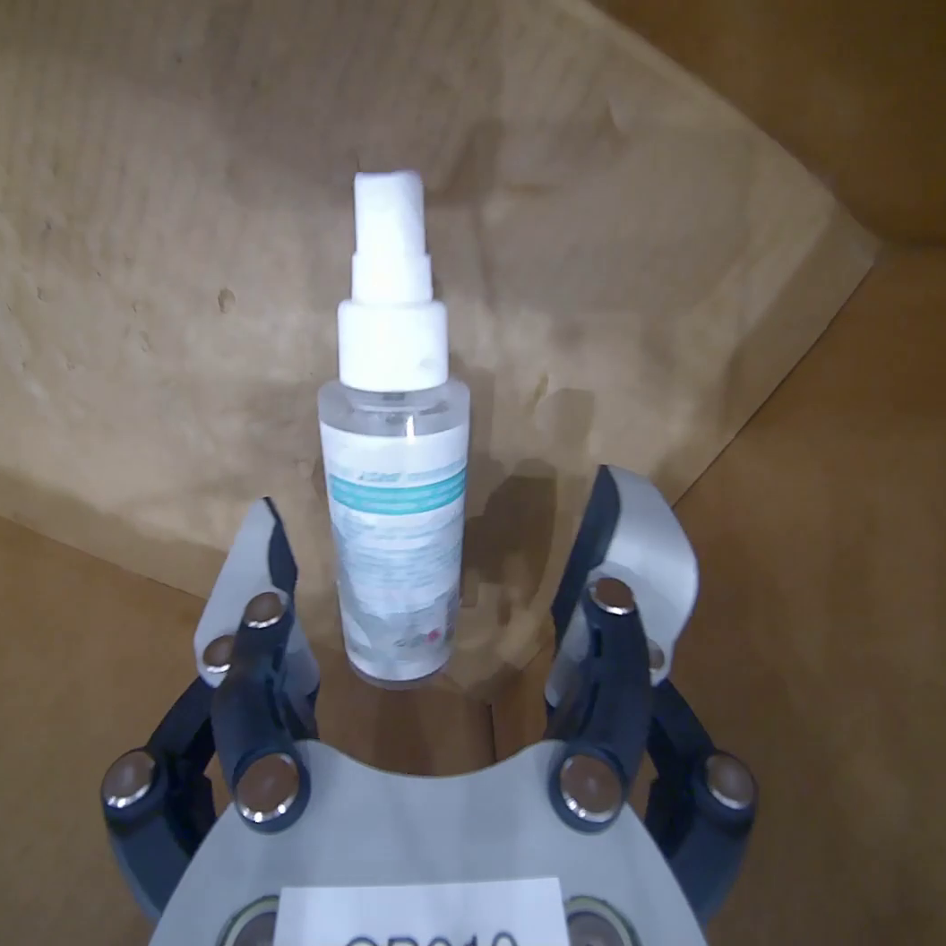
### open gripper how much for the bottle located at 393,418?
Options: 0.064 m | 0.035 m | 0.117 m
0.035 m

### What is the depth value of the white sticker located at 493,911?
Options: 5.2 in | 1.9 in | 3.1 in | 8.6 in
1.9 in

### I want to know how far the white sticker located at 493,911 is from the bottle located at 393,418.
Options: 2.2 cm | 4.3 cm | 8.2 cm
8.2 cm

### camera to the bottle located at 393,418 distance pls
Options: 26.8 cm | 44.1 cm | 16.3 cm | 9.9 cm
9.9 cm

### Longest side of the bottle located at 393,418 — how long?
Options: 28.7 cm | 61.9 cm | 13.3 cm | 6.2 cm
13.3 cm

